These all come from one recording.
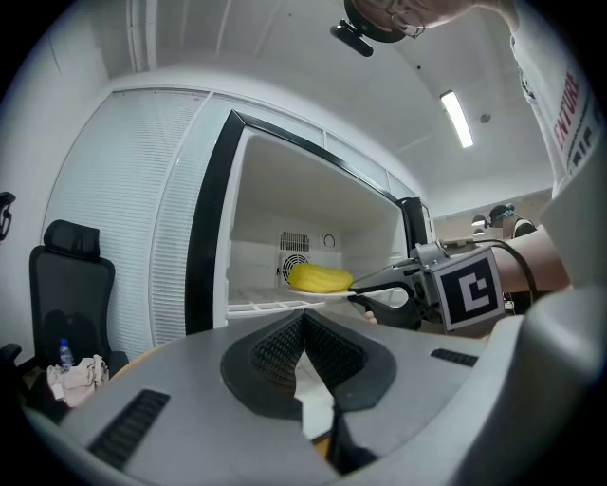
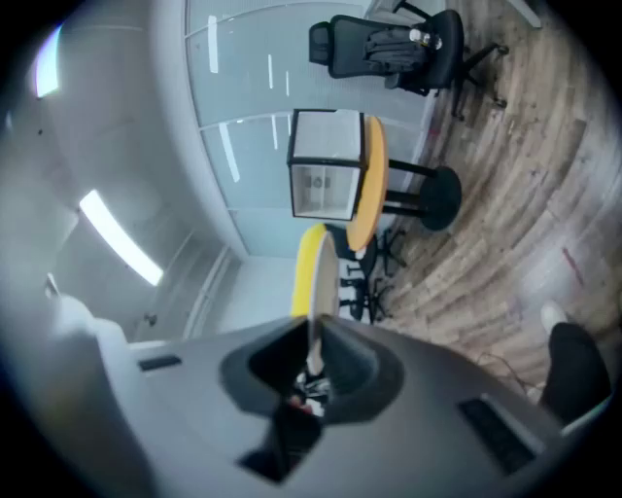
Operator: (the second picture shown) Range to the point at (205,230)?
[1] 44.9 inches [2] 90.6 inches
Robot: 2
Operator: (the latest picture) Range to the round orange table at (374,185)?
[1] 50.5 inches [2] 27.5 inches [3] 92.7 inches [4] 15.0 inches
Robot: 2
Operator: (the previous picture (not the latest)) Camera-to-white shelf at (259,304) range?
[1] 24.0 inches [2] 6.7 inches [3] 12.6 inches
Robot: 2
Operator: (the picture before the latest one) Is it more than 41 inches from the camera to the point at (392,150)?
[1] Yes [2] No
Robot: 1
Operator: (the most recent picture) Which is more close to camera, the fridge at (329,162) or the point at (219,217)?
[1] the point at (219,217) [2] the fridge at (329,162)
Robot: 2
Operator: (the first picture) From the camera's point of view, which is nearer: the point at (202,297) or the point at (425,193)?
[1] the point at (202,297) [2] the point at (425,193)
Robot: 1
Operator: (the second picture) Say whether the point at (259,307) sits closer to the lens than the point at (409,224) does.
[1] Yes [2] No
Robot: 2
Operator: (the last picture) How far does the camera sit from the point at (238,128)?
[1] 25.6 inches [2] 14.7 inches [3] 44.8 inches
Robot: 3
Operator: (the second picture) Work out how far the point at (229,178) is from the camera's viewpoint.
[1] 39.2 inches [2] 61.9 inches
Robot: 2
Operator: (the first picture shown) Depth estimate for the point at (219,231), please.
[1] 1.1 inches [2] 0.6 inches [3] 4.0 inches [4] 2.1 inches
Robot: 3
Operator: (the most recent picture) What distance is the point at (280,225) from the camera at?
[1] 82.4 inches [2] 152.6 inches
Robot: 1
